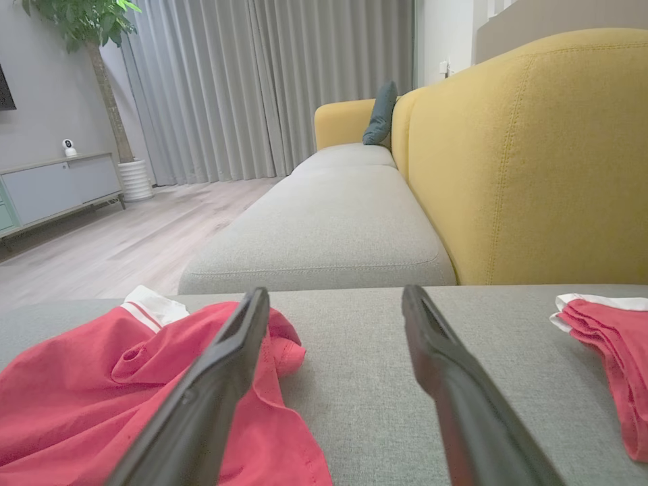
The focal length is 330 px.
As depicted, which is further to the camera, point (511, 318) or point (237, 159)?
point (237, 159)

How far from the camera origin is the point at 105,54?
3340 mm

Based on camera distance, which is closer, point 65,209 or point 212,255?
point 212,255

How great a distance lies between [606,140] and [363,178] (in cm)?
86.0

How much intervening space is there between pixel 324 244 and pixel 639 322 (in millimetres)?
500

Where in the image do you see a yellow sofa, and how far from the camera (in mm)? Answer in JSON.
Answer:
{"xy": [560, 155], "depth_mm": 451}

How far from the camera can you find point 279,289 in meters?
0.628

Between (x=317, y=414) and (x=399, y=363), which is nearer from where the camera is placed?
(x=317, y=414)

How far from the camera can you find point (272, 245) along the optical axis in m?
0.693

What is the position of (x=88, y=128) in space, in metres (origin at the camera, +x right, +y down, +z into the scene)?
(-2.142, -1.040, 3.108)

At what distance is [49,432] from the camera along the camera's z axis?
0.230 m

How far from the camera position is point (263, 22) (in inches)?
134.92

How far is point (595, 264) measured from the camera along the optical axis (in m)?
0.490

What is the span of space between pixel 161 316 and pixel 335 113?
270.0 cm

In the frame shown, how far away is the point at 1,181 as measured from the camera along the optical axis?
201.9 cm

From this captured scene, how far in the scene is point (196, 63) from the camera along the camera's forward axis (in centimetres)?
359.4

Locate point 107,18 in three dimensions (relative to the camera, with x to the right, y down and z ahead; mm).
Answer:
(-1816, -1886, 2890)

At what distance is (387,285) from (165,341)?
1.350ft
